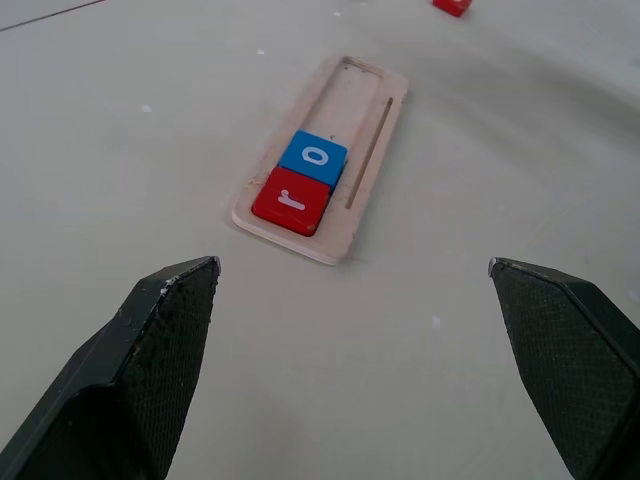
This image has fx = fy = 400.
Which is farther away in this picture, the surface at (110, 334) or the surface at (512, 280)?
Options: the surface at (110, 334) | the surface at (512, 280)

the surface at (512, 280)

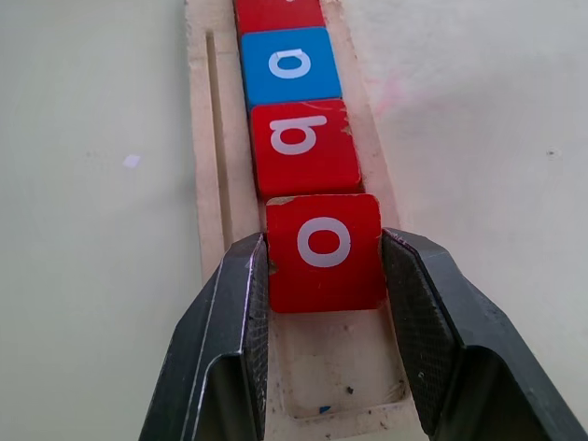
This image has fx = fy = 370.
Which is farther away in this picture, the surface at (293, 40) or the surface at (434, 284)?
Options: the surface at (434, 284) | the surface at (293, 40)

the surface at (293, 40)

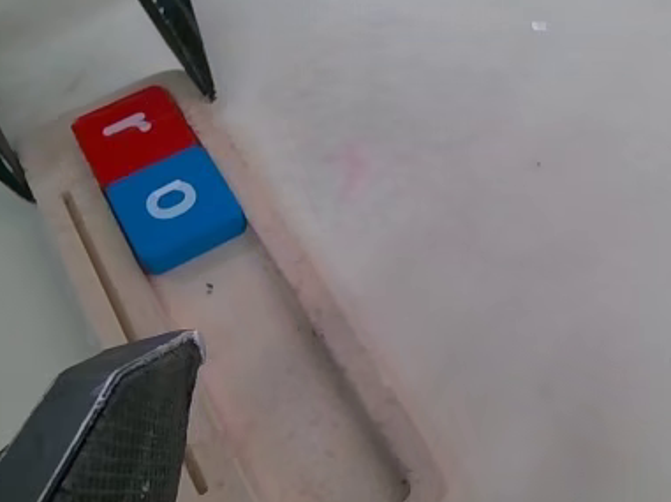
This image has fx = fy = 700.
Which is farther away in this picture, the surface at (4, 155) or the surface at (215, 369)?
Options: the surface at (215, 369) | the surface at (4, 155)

the surface at (4, 155)

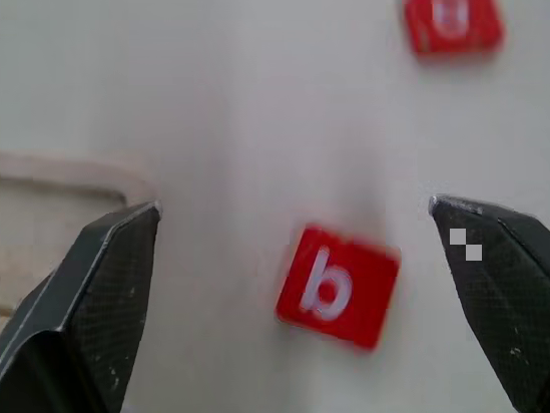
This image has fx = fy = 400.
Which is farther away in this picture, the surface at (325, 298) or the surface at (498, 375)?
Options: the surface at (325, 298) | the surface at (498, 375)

the surface at (325, 298)

